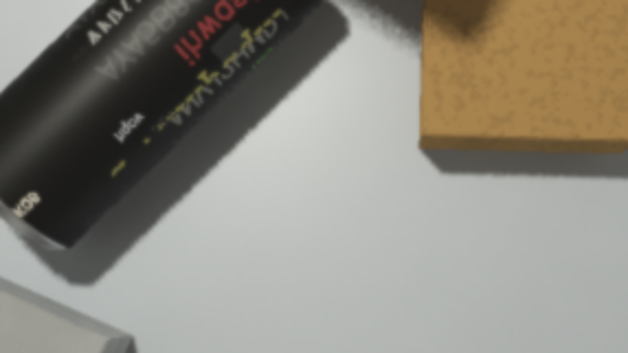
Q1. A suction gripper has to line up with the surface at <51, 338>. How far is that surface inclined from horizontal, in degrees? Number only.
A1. 0

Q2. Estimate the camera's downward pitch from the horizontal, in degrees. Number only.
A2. 82

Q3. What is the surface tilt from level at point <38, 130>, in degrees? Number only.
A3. 1

